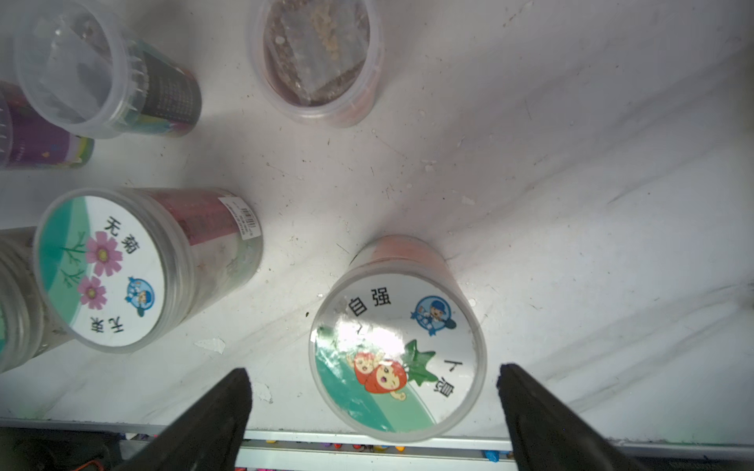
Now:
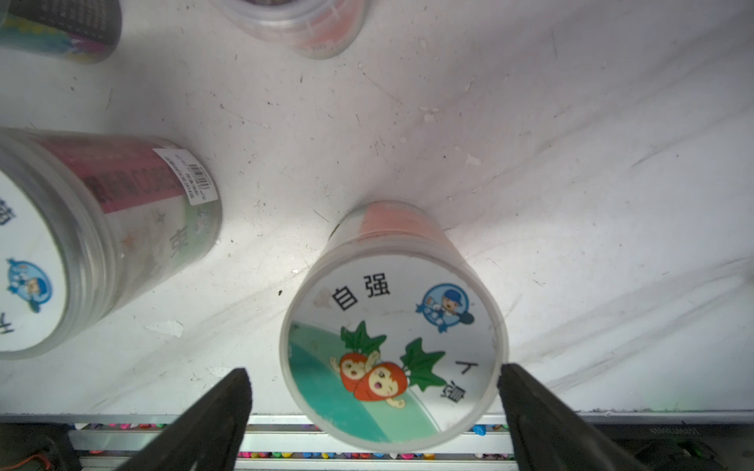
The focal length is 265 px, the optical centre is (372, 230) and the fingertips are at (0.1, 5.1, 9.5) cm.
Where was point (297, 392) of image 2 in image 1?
[321, 384]
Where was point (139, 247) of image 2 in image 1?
[208, 271]
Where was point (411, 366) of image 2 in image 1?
[409, 363]
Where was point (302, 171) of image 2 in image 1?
[328, 212]
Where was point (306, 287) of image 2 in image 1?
[330, 298]
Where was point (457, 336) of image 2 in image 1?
[444, 339]
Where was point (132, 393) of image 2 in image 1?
[177, 405]
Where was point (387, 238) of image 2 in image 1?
[390, 262]
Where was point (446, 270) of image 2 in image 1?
[432, 285]
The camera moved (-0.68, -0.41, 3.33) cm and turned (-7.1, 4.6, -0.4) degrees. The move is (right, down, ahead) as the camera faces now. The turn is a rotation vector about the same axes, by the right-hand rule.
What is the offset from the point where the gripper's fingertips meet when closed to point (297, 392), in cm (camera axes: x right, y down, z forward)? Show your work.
Same point in image 1: (321, 384)
Lens distortion: small
With the camera's turn undone = (321, 384) rotated by (7.1, -4.6, 0.4) degrees = (301, 345)
Parallax in y = 345 − 392 = -47 px
Pixels from centre = 345 − 230 = 115 px
Depth = (focal length × move down − pixels from centre × move ahead) ÷ parallax = (265 × (-0.41) − 115 × 3.33) ÷ (-47) = (-108.65 − 382.95) ÷ (-47) = -491.6 ÷ (-47) = 10.5 cm
Right of the camera ≈ -3.0 cm
Down from the camera ≈ 6.0 cm
From the fingertips = (right, down, depth) − fingertips = (-3.0, 6.0, 10.5) − (0.1, 5.1, 9.5) = (-3.1, 0.9, 1.0) cm
Between the fingers? maybe
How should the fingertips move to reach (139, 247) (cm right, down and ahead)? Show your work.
Same point in image 1: (208, 271)
Lens distortion: small
With the camera's turn undone = (208, 271) rotated by (7.1, -4.6, 0.4) degrees = (179, 238)
Parallax in x = 179 − 139 = 40 px
Pixels from centre = 179 − 372 = -193 px
Depth = (focal length × move right − pixels from centre × move ahead) ÷ parallax = (265 × (-0.68) − (-193) × 3.33) ÷ 40 = (-180.2 − (-642.69)) ÷ 40 = 462.49 ÷ 40 = 11.6 cm
Right of the camera = (x − centre x) × depth ÷ focal length = (139 − 372) × 11.6 ÷ 265 = -10.2 cm
Down from the camera = (y − centre y) × depth ÷ focal length = (247 − 230) × 11.6 ÷ 265 = 0.7 cm
From the fingertips = (right, down, depth) − fingertips = (-10.2, 0.7, 11.6) − (0.1, 5.1, 9.5) = (-10.3, -4.4, 2.1) cm
Between the fingers? no
